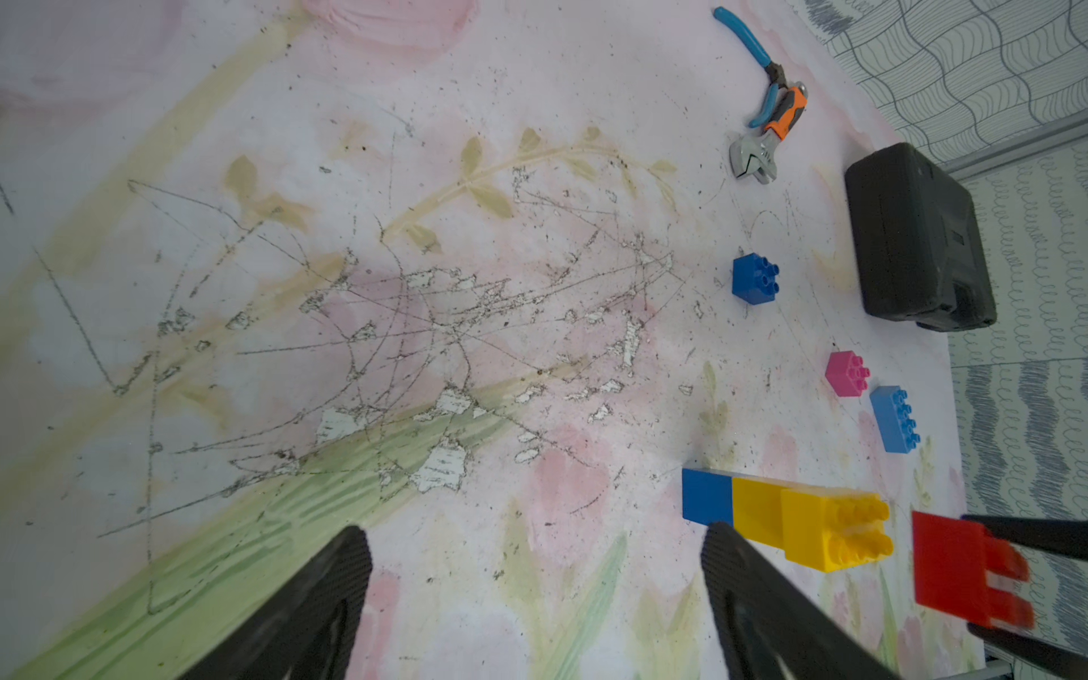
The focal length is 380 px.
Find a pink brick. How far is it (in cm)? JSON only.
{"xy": [848, 374], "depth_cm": 37.9}
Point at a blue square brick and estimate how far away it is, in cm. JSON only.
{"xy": [708, 487], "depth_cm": 25.3}
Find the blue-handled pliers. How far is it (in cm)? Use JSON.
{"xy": [749, 43], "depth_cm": 40.8}
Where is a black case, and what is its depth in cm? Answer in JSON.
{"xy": [923, 272], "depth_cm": 41.5}
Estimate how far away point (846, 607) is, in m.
0.350
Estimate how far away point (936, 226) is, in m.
0.440
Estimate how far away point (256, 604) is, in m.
0.149
